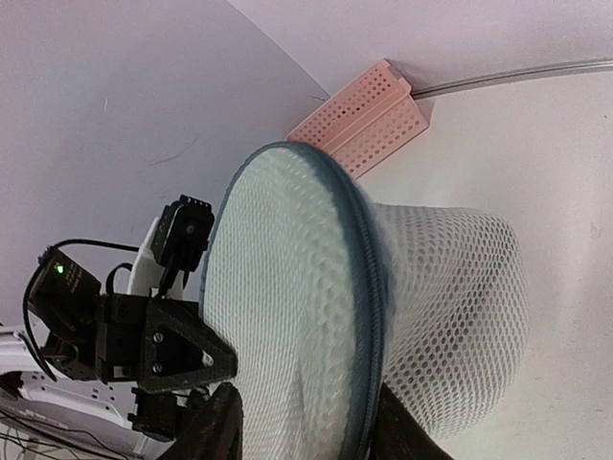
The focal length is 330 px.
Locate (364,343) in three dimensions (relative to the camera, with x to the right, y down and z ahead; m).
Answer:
(0.014, 0.025, 0.069)

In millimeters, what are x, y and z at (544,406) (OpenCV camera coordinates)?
(220, 158, 210)

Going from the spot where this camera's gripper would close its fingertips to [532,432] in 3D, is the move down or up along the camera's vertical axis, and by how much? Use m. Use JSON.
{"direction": "down", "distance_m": 0.130}

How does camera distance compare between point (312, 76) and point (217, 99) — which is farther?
point (312, 76)

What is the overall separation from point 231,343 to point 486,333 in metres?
0.131

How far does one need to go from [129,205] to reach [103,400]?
1.201ft

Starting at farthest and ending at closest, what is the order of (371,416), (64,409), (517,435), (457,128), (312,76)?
(312,76)
(64,409)
(457,128)
(517,435)
(371,416)

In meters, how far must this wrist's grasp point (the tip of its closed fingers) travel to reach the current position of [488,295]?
0.085

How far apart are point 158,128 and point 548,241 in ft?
2.232

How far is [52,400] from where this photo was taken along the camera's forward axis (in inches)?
14.07

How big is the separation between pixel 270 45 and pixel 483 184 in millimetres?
617

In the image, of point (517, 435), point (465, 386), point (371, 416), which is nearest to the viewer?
point (371, 416)

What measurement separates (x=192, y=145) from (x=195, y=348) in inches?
21.05

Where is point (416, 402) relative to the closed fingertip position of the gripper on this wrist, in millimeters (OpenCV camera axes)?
(43, 13, 13)

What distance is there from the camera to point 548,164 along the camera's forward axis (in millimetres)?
326

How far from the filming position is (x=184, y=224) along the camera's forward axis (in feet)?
0.754

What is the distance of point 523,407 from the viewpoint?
0.226 meters

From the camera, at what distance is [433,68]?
570 millimetres

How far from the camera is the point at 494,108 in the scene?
43.5 cm

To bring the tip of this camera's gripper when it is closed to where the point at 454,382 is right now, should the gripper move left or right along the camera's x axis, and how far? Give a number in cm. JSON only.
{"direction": "right", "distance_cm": 6.1}

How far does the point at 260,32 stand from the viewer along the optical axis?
2.345ft

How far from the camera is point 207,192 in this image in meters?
0.681

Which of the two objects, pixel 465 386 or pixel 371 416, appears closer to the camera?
pixel 371 416

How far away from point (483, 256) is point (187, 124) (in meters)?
0.651

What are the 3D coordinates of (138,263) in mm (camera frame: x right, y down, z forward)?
(-121, 24, 226)

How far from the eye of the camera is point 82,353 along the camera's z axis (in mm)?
249

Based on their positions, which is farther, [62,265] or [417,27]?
[417,27]
